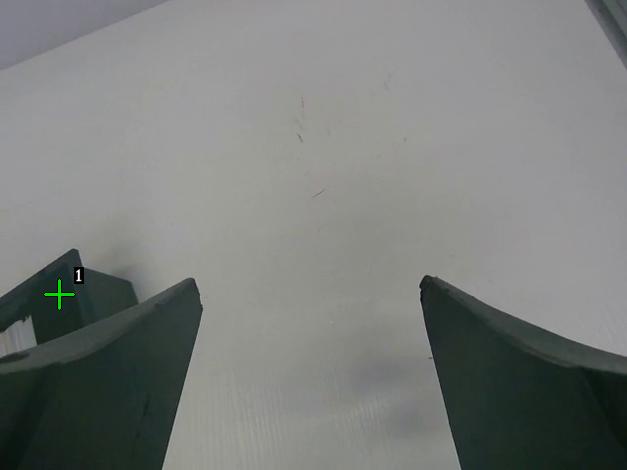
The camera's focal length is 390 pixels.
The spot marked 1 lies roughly 12.2 inches from the fingertips.
